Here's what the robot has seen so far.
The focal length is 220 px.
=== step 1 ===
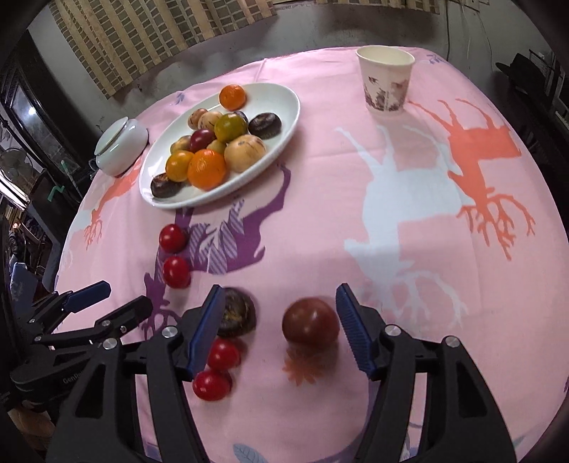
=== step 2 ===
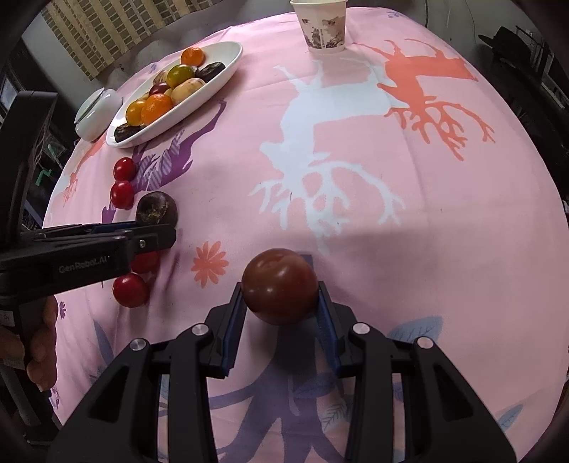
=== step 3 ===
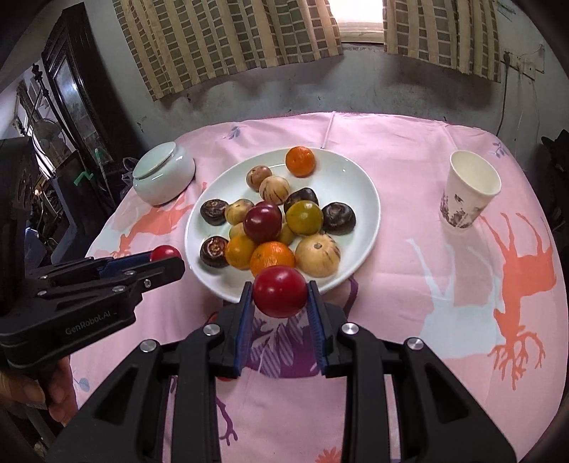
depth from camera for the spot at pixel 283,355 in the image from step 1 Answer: 154 millimeters
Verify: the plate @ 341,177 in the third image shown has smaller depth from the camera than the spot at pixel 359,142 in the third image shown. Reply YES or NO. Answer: YES
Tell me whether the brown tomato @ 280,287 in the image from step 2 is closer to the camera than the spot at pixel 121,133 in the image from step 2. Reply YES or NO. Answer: YES
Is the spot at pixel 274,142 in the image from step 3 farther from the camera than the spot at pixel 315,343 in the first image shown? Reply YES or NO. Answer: YES
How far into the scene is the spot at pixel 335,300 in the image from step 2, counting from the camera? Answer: 122 millimeters
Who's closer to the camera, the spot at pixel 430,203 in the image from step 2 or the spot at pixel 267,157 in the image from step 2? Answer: the spot at pixel 430,203 in the image from step 2
